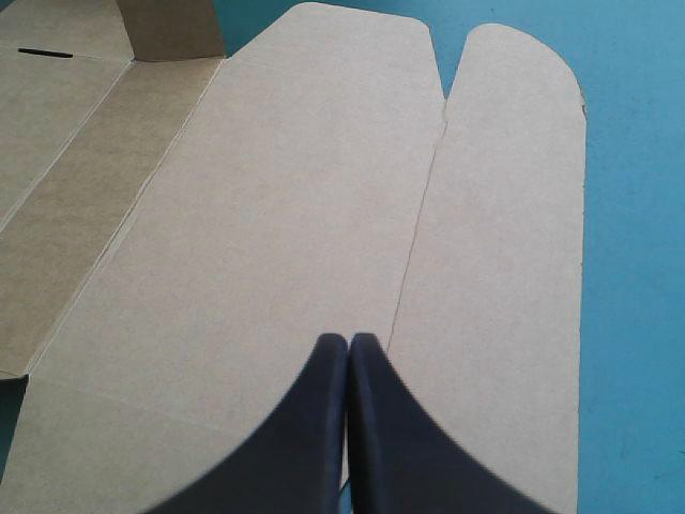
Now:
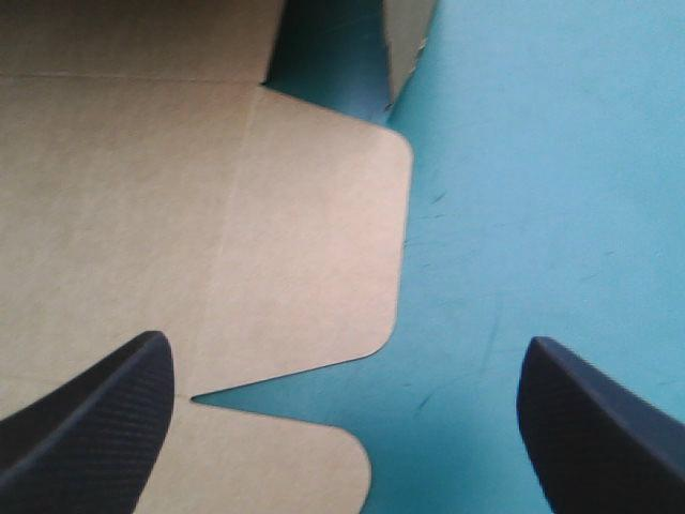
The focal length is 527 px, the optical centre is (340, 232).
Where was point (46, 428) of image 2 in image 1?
on the gripper
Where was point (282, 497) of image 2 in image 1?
out of view
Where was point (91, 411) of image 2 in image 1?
on the gripper
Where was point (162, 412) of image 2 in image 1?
on the gripper
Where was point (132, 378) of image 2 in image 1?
on the gripper
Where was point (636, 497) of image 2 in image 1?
on the gripper
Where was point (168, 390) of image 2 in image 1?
on the gripper
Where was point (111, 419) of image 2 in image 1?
on the gripper
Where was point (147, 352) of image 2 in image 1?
on the gripper
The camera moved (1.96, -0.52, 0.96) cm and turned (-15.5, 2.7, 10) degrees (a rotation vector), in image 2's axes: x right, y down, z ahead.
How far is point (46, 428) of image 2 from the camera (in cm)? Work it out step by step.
Match in image 1: it moves with the camera, so can't triangulate
Depth ≈ 7.9 cm
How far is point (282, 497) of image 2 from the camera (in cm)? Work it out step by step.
Match in image 1: out of view, so can't triangulate
Depth ≈ 22.6 cm
